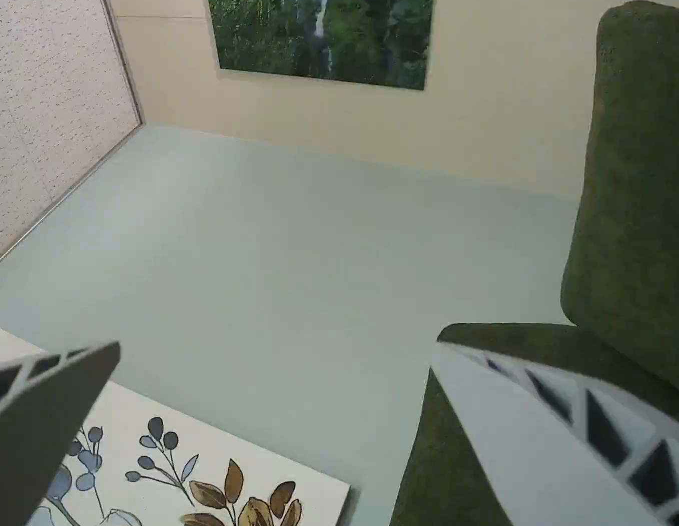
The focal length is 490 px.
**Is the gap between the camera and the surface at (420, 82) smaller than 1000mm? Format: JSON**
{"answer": false}

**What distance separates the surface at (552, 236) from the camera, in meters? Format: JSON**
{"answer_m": 1.656}

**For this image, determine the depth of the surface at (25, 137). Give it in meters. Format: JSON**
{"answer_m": 1.581}

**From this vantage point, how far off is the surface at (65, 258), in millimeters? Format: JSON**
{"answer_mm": 1567}

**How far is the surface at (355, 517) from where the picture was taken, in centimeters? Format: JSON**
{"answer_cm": 106.3}

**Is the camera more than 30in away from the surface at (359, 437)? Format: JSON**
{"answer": true}

